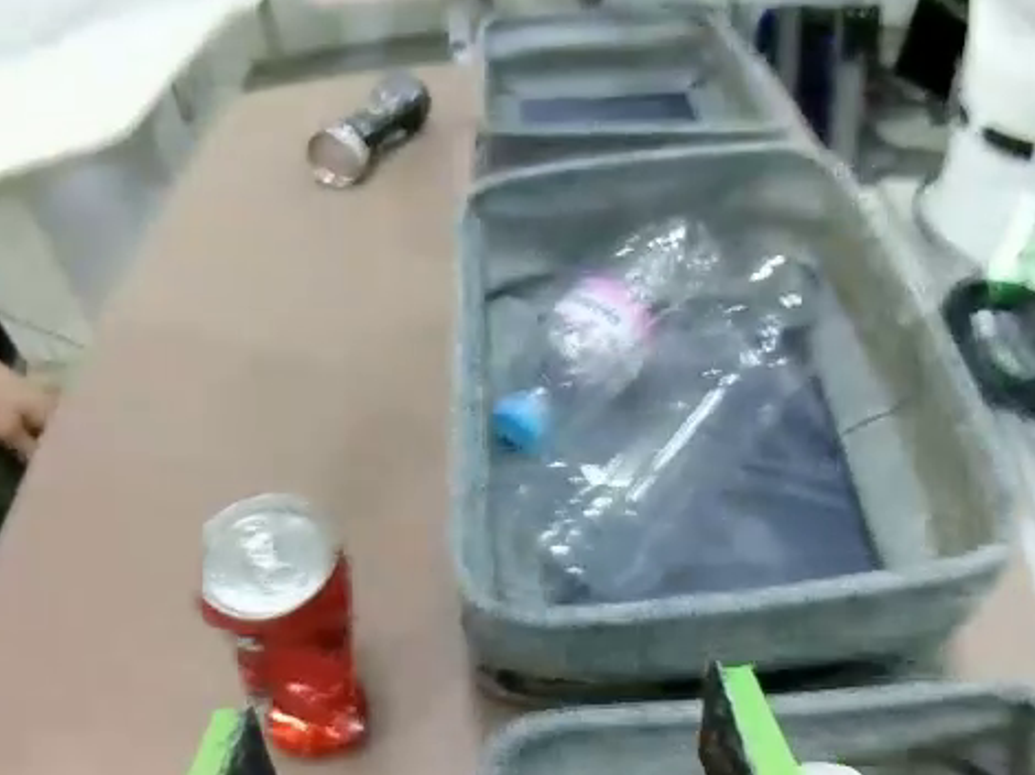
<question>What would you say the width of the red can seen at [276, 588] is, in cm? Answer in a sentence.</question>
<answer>The breadth of the red can seen at [276, 588] is about 4.2 cm.</answer>
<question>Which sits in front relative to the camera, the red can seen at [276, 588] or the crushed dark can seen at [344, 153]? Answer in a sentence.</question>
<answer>Of the red can seen at [276, 588] and the crushed dark can seen at [344, 153], the one in front from the camera's view is the red can.</answer>
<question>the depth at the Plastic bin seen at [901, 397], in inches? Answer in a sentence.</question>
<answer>From the viewpoint of this photo, the Plastic bin seen at [901, 397] is 13.9 in away.</answer>
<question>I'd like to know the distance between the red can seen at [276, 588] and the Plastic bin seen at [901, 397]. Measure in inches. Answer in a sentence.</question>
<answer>A straight line from the red can seen at [276, 588] to the Plastic bin seen at [901, 397] would be 12.1 in long.</answer>
